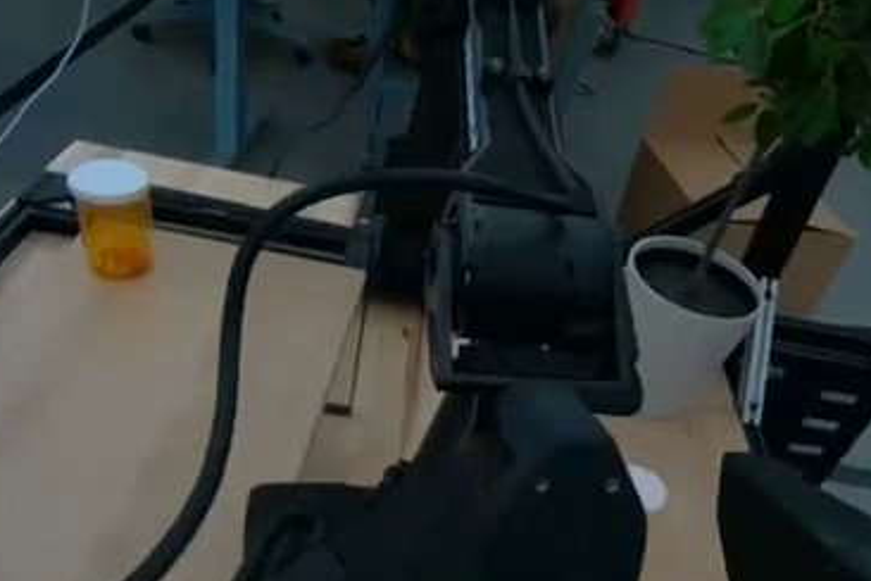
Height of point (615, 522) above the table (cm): 15.0
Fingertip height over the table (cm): 26.0
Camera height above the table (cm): 33.9
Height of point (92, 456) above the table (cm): 0.0
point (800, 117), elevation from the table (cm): 17.4
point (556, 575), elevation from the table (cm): 13.4
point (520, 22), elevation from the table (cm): 22.3
